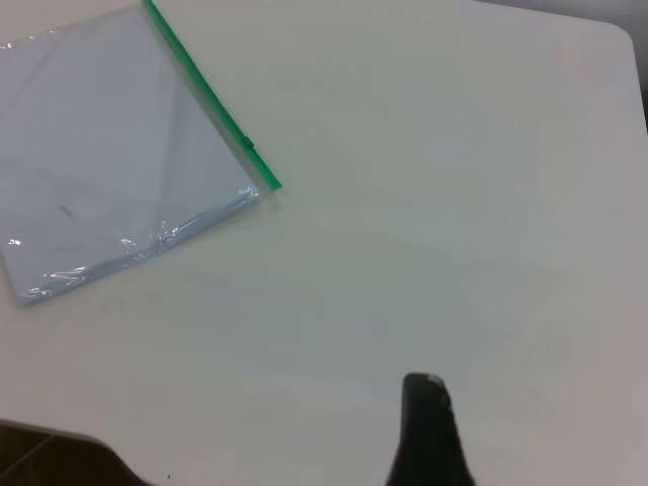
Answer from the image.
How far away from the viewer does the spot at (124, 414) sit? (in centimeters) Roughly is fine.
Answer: Looks like 46 cm.
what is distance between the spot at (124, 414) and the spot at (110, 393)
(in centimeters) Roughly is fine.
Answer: Roughly 2 cm.
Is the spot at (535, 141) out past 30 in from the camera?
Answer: No.
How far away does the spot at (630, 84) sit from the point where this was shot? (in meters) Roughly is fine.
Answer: It's about 0.66 m away.
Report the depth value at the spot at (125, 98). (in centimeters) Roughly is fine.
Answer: Its depth is about 62 cm.
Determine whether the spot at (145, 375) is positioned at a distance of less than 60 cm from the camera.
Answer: Yes.
